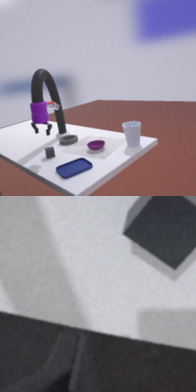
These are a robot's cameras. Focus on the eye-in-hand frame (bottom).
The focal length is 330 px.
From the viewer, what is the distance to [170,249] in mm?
192

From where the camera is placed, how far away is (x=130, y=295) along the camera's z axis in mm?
264

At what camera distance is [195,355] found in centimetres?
58.6

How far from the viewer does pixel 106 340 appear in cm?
59.1
